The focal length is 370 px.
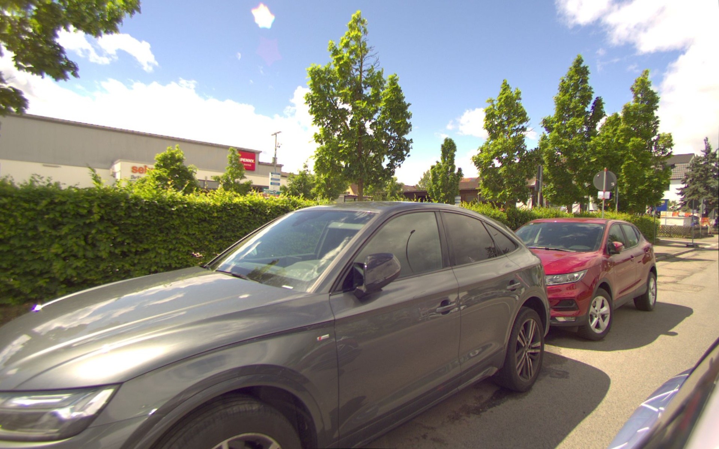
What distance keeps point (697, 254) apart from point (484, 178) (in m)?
11.9

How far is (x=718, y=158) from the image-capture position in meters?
49.1

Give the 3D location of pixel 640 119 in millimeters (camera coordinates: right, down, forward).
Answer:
(17602, -5996, 22926)

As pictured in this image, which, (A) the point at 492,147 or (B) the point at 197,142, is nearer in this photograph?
(A) the point at 492,147

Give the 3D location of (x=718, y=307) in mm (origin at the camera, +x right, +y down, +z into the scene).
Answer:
(6591, 1512, 6738)

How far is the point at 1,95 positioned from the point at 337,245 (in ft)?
16.8

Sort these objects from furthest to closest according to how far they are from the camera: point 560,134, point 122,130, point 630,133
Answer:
point 122,130, point 630,133, point 560,134

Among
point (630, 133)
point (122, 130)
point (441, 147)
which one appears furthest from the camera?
point (441, 147)

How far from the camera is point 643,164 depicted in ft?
80.5

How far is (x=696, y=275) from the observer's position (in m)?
10.7

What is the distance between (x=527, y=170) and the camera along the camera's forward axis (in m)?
13.9

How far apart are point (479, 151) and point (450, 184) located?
1075 inches

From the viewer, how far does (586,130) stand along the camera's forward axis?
17.6 meters

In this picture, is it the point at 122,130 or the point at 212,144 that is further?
the point at 212,144

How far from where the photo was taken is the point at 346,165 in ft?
27.0

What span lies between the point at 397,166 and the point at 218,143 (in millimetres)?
36427

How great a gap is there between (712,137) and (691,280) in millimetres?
58112

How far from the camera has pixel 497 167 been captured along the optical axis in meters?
13.4

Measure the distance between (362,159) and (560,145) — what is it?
484 inches

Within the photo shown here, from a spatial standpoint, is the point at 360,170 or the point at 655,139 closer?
the point at 360,170

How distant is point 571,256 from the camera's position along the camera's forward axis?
4.93 m

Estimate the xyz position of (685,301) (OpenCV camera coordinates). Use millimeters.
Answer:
(6482, 1521, 7276)

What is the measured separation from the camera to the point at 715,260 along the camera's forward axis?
14647 mm
